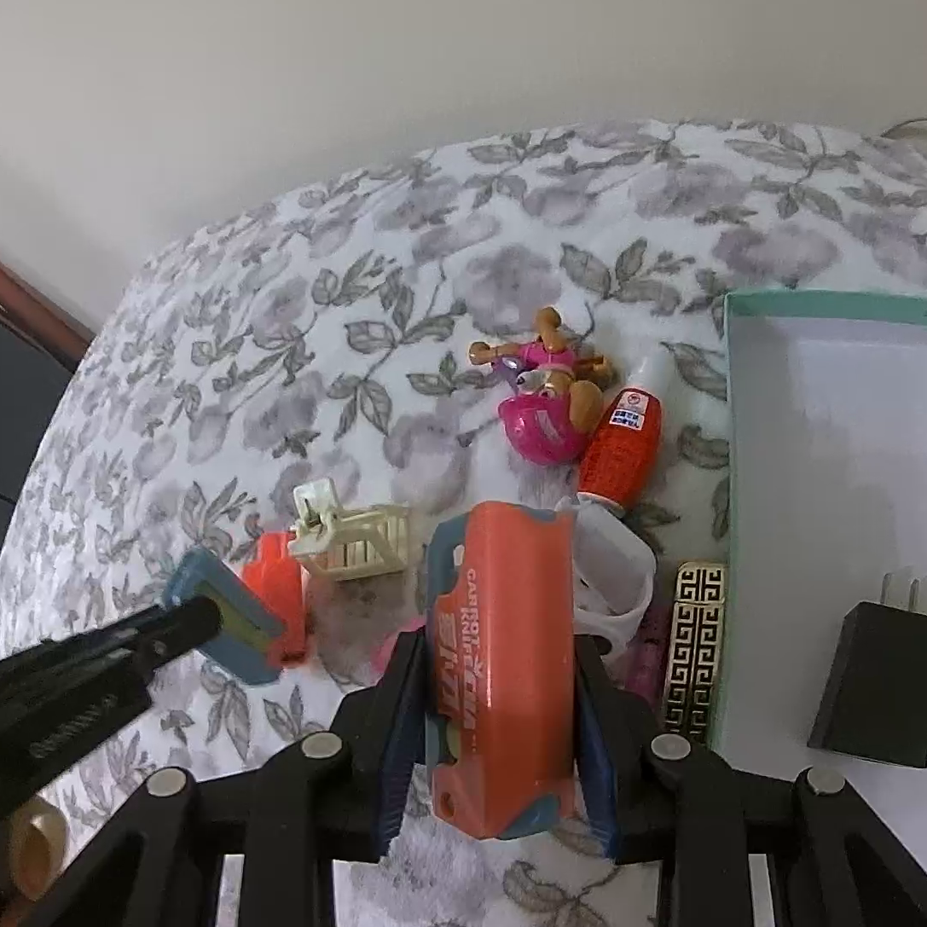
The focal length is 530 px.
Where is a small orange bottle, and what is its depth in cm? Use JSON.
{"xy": [618, 457], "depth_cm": 20.3}
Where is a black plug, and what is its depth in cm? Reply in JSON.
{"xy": [879, 703], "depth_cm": 12.3}
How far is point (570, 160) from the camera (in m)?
0.318
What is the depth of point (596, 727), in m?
0.084
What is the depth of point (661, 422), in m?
0.213
